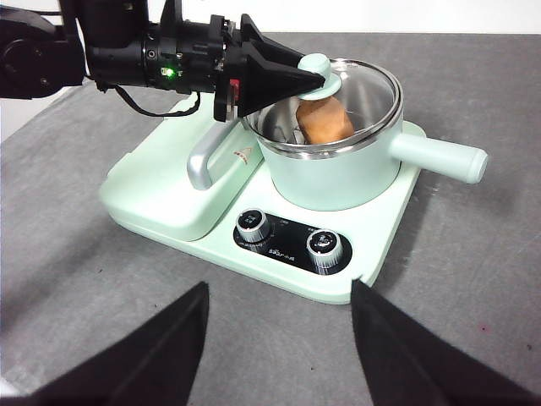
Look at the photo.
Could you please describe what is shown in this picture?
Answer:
A black robotic arm reaches over a mint-coloured cooking appliance on a grey surface, where a metal-lined pot contains a brownish-orange item, while two dark gripper fingers appear in the foreground.
Measured only along the gripper's pointing direction, how far away from the fingertips is the potato near (325,119) (meters)? A rough figure will do. Format: JSON
Answer:
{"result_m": 0.28}
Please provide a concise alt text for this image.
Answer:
A black robotic gripper holds a pale green object above a pot on a matching two-knob appliance.
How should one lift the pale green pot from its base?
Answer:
By its long side handle, keeping it level.
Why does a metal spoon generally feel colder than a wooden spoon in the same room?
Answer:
Metal conducts heat away from the hand more quickly than wood does.
In the wrist view, how should the gripper be shifted to sit in line with the potato near (325,119) (meters)? A rough figure will do. Format: JSON Count right and down as positive.
Answer:
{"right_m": 0.05, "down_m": -0.01}
